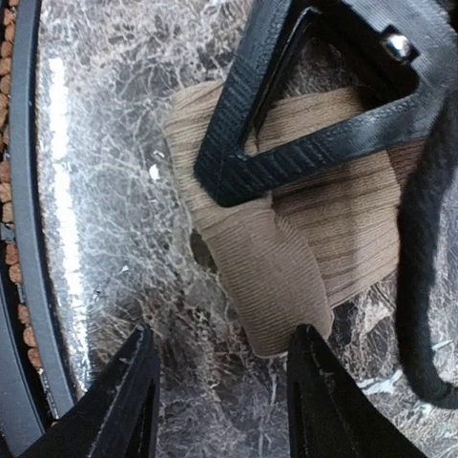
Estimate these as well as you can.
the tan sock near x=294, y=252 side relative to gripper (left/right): right
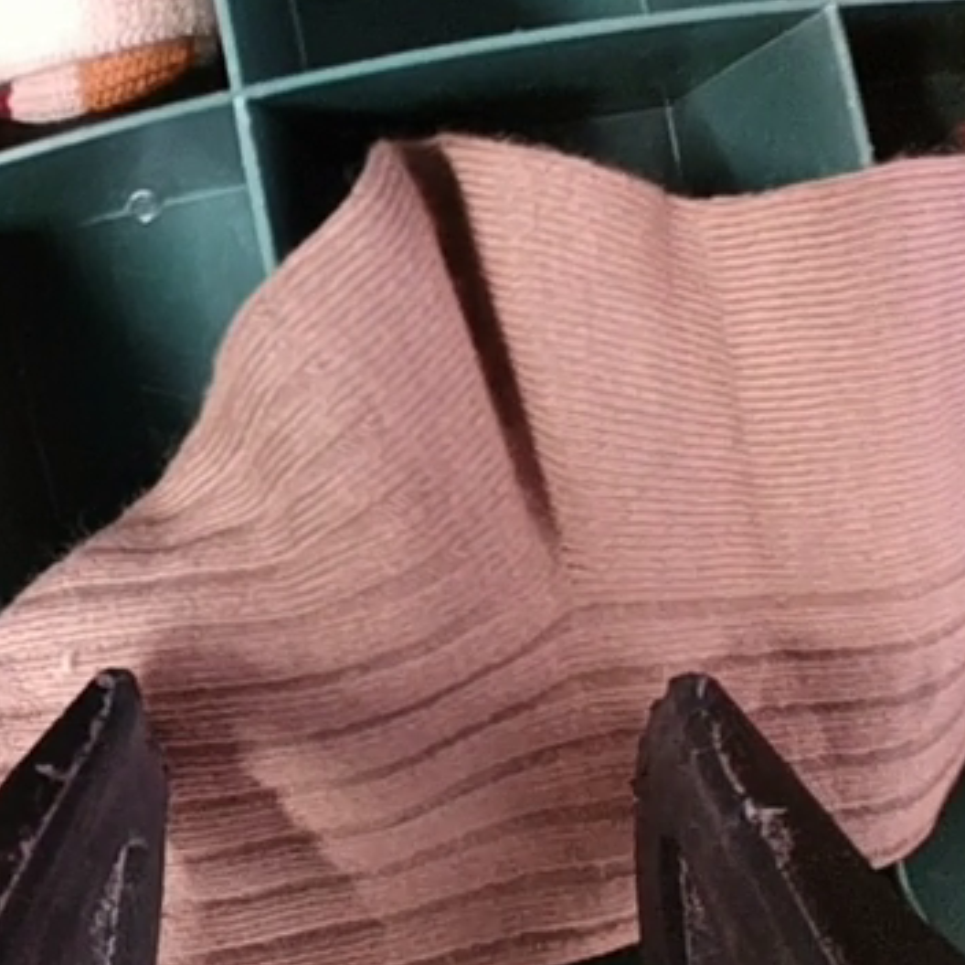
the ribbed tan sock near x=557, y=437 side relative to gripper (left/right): right
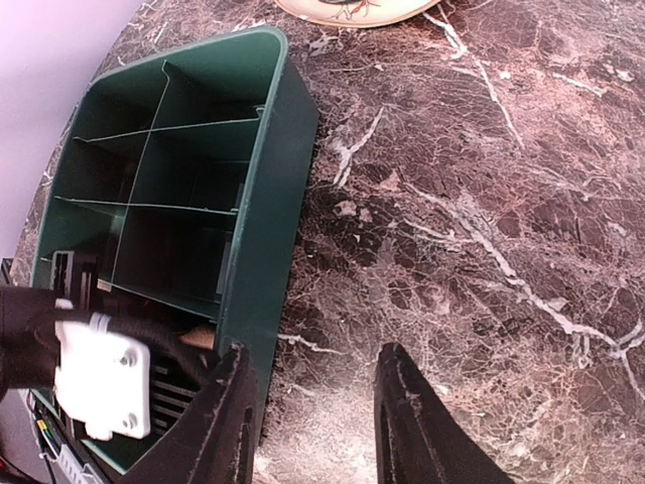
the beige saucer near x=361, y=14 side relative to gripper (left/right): right
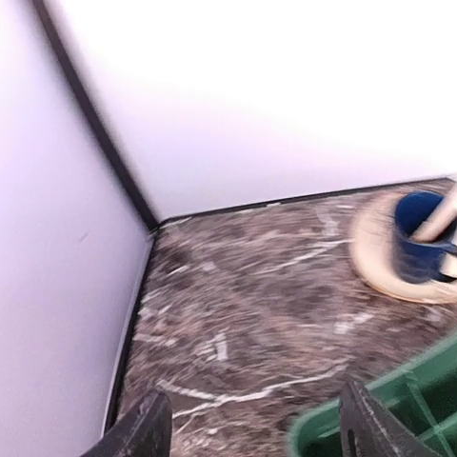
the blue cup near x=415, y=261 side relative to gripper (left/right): right
